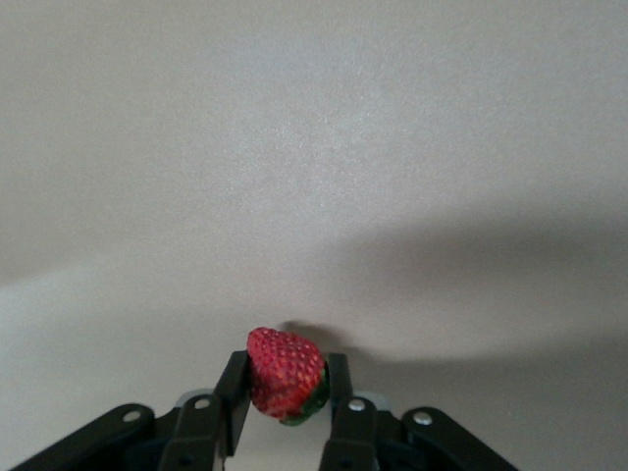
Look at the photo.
Q1. Estimate the distance between the camera and pixel (580, 267). Tell me briefly.
A1. Depth: 0.138 meters.

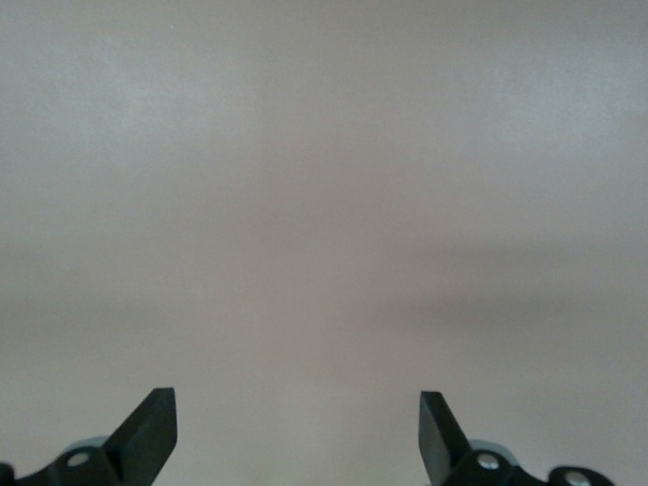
Q2. Estimate the distance between the camera and pixel (252, 112). Tell me briefly.
A2. Depth: 0.531 meters.

